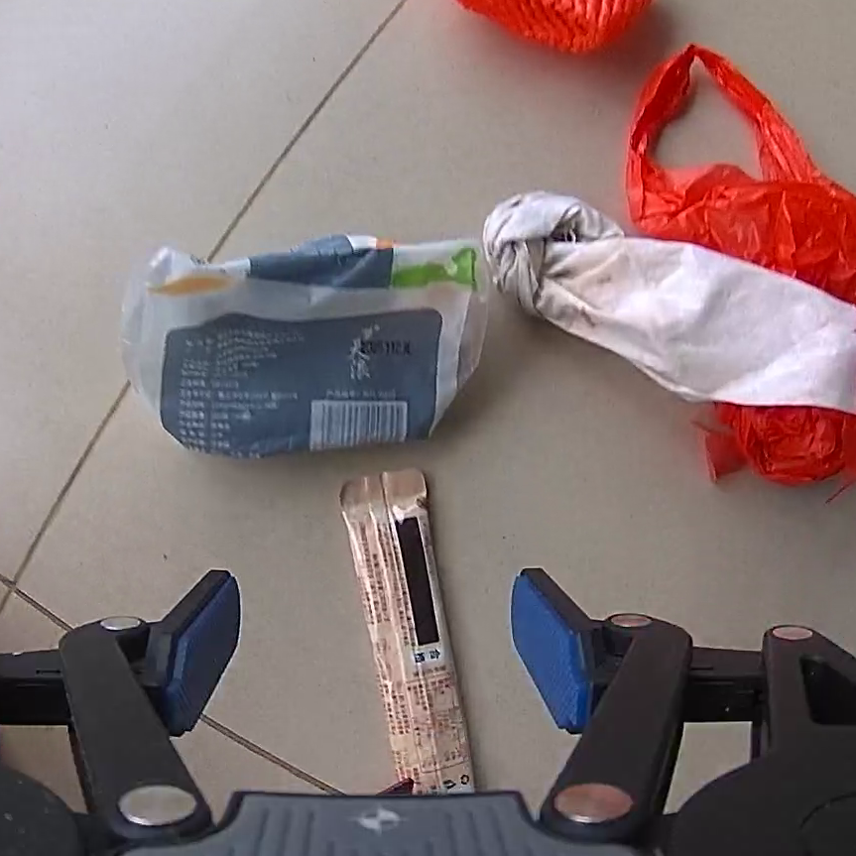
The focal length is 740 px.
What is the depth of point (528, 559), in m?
0.259
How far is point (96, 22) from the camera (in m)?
0.305
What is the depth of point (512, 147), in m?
0.292
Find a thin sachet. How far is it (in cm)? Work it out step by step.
Position in the image: (410, 632)
Edges: (370, 641), (447, 628)
Apparent span = √((447 - 370)² + (641 - 628)²) = 78 px
True span ≈ 2.8 cm
Depth = focal length · true span / apparent span = 740 · 2.8 / 78 = 26.6 cm
